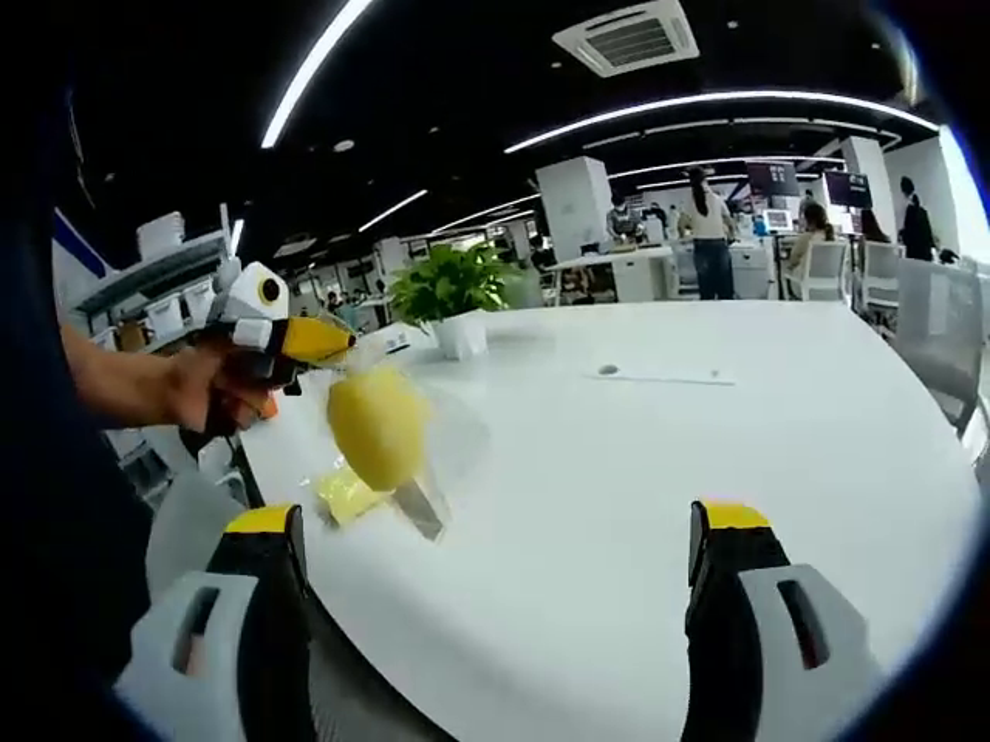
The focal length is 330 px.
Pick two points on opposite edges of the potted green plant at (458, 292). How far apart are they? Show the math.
True size ≈ 27.9 cm
Endpoints: (430, 327), (493, 249)
Size in the image = sqrt((493 - 430)^2 + (327 - 249)^2) = 100 px
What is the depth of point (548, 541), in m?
0.28
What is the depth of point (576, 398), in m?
0.55
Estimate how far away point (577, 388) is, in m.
0.58
